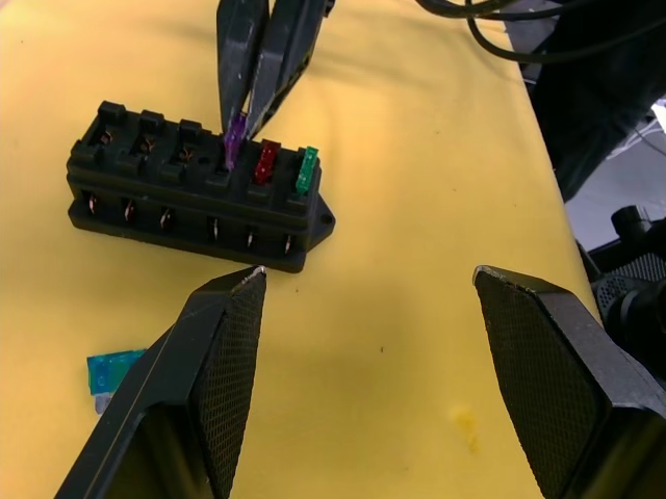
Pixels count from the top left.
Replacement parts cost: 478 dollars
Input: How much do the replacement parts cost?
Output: The replacement parts cost 478 dollars.
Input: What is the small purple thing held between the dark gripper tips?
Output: A purple fuse
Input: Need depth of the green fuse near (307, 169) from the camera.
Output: about 16.0 centimetres
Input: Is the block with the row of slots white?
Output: No, the block with the row of slots is black.
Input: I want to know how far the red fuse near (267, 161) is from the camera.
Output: about 15.7 centimetres
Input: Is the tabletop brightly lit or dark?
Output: The tabletop is brightly lit, with a warm yellow tone.
